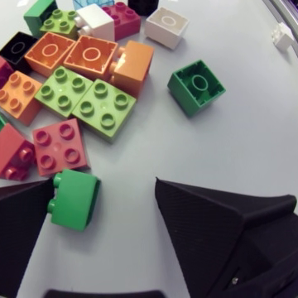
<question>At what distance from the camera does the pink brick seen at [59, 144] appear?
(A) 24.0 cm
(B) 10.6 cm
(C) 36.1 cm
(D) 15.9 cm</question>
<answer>(B) 10.6 cm</answer>
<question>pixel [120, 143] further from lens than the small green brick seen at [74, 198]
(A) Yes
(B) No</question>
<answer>(A) Yes</answer>
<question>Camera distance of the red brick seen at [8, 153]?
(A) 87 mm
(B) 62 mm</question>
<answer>(A) 87 mm</answer>
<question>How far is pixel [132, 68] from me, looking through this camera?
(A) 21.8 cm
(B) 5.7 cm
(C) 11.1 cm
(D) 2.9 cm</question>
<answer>(C) 11.1 cm</answer>
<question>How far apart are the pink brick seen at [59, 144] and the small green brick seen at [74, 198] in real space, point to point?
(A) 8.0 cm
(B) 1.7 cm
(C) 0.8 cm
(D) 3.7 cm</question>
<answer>(D) 3.7 cm</answer>
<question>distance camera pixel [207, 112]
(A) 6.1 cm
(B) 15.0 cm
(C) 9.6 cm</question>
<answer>(B) 15.0 cm</answer>
